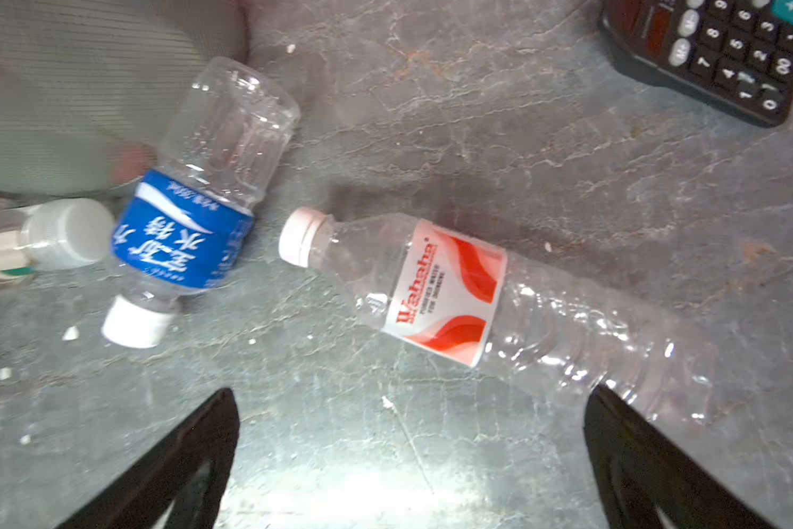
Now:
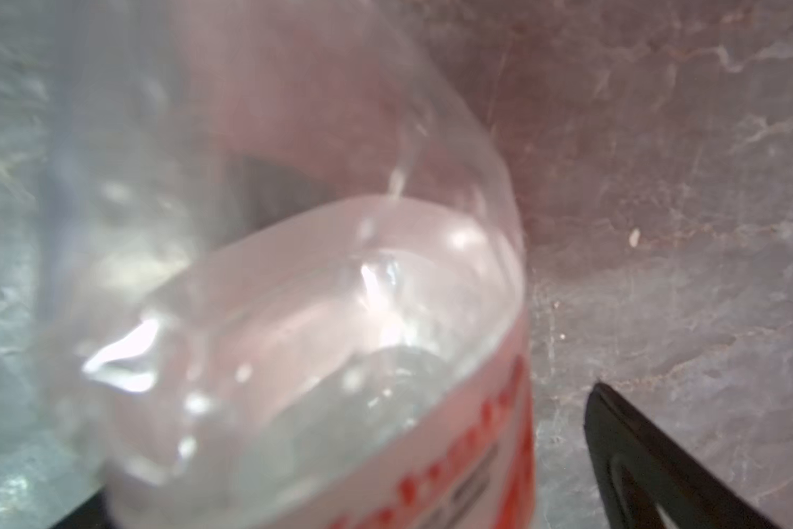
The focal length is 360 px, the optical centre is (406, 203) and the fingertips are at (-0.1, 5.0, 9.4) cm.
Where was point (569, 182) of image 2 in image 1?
[499, 223]
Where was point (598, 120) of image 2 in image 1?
[502, 196]
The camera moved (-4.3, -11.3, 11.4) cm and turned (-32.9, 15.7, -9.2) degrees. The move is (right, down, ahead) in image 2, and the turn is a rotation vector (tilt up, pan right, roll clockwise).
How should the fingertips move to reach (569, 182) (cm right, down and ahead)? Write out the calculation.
Same point in image 1: (499, 223)
Lens distortion: small
Corrected for the turn = (499, 223) rotated by (32.9, -15.7, 9.2) degrees = (415, 9)
Disparity in y = 9 - 182 = -173 px
Pixels from centre = 9 - 203 = -194 px
Depth = (focal length · move down - pixels from centre · move ahead) / disparity = (360 · (-11.3) - (-194) · 11.4) / (-173) = (-4068 - (-2211.6)) / (-173) = -1856.4 / (-173) = 10.7 cm
Right of the camera = (x - centre x) · depth / focal length = (569 - 406) · 10.7 / 360 = 4.8 cm
Down from the camera = (y - centre y) · depth / focal length = (182 - 203) · 10.7 / 360 = -0.6 cm
From the fingertips = (right, down, depth) - fingertips = (4.8, -0.6, 10.7) - (-0.1, 5.0, 9.4) = (4.9, -5.6, 1.3) cm
Between the fingers? no
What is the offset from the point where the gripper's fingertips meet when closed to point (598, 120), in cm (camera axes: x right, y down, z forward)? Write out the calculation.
Same point in image 1: (502, 196)
Lens distortion: small
Corrected for the turn = (502, 196) rotated by (32.9, -15.7, 9.2) degrees = (426, -24)
Disparity in x = 426 - 598 = -172 px
Pixels from centre = 426 - 406 = 20 px
Depth = (focal length · move right - pixels from centre · move ahead) / disparity = (360 · (-4.3) - 20 · 11.4) / (-172) = (-1548 - 228) / (-172) = -1776 / (-172) = 10.3 cm
Right of the camera = (x - centre x) · depth / focal length = (598 - 406) · 10.3 / 360 = 5.5 cm
Down from the camera = (y - centre y) · depth / focal length = (120 - 203) · 10.3 / 360 = -2.4 cm
From the fingertips = (right, down, depth) - fingertips = (5.5, -2.4, 10.3) - (-0.1, 5.0, 9.4) = (5.6, -7.4, 0.9) cm
Between the fingers? no
